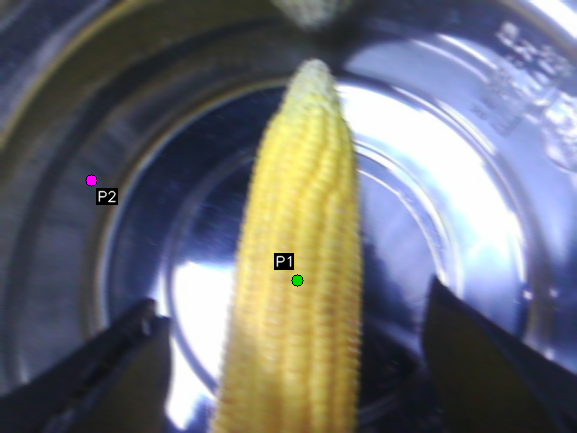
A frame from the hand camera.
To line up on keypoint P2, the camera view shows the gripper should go up.
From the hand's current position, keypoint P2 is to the left.
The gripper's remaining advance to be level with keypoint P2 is 3.0 inches.
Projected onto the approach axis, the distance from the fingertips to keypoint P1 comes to 1.4 inches.
